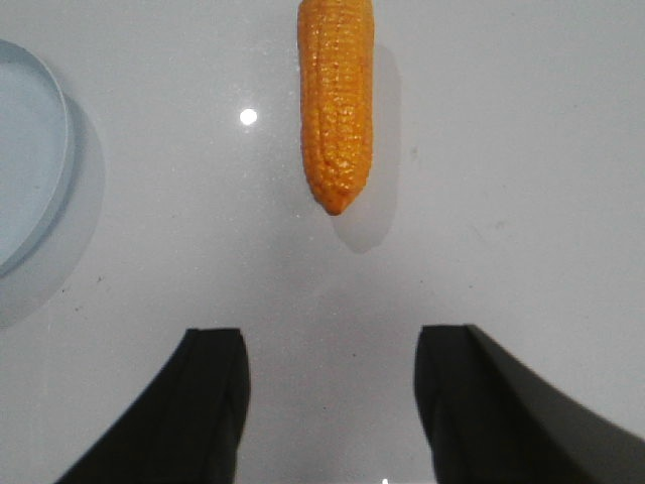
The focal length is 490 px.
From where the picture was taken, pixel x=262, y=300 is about 275 mm away.
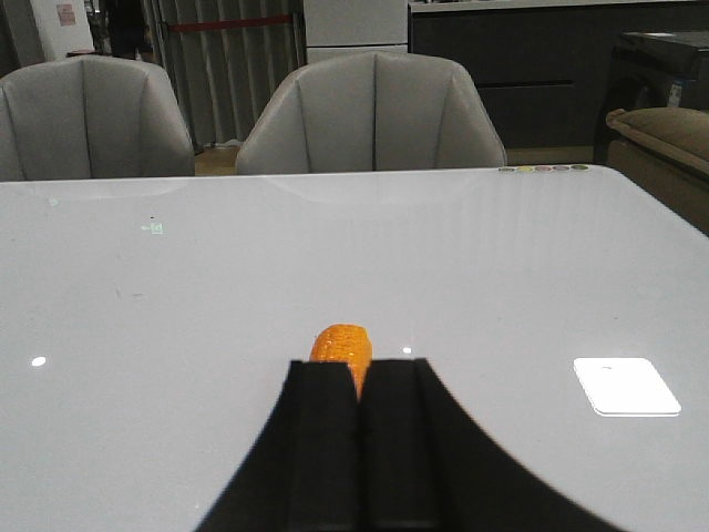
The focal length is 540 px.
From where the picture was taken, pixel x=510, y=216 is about 693 mm away.
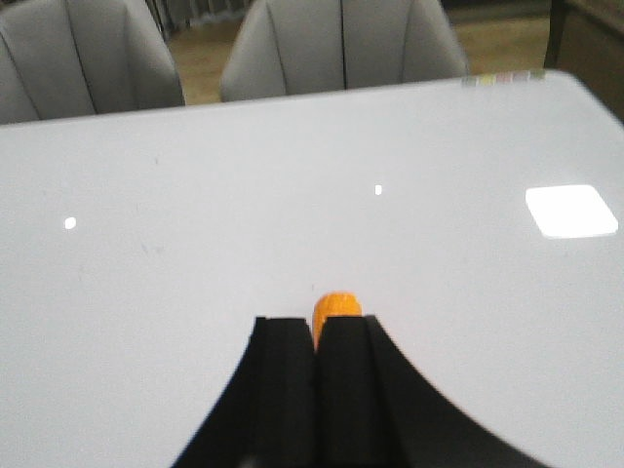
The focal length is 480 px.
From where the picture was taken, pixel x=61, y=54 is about 1124 mm away.
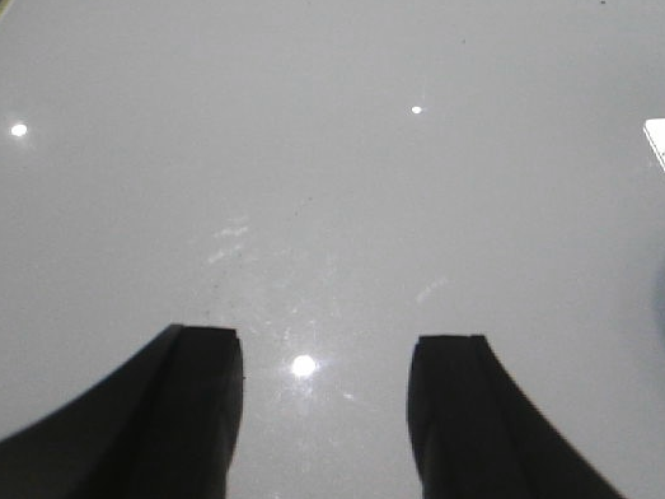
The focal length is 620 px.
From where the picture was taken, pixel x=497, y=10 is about 631 mm away.
